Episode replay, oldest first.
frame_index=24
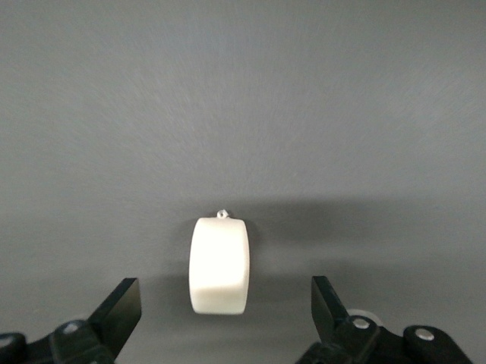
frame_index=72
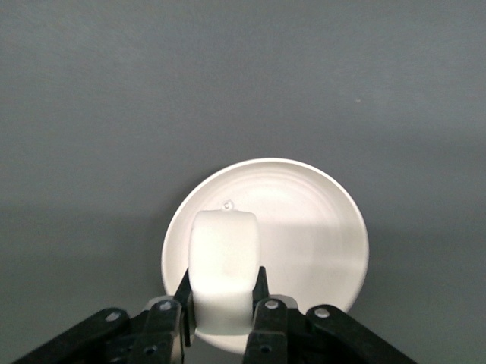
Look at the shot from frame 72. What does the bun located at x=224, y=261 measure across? 32 mm
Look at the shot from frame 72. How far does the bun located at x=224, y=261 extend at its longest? 58 mm
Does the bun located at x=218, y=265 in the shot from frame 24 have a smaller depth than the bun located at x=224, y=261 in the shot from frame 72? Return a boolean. false
